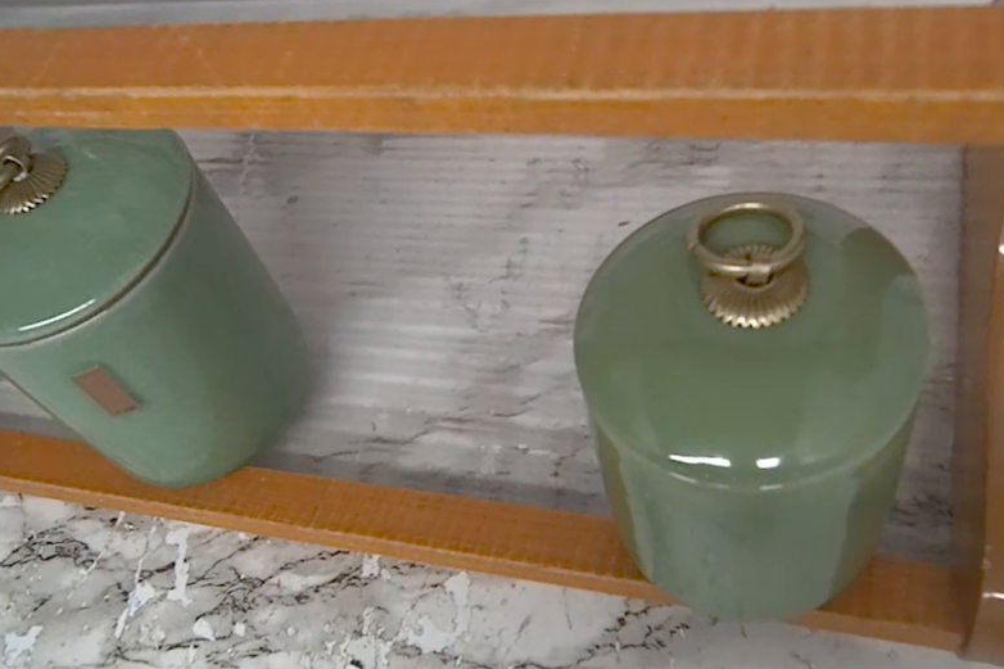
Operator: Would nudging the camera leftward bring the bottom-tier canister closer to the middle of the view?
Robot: No
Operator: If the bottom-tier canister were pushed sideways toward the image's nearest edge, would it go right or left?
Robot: Right
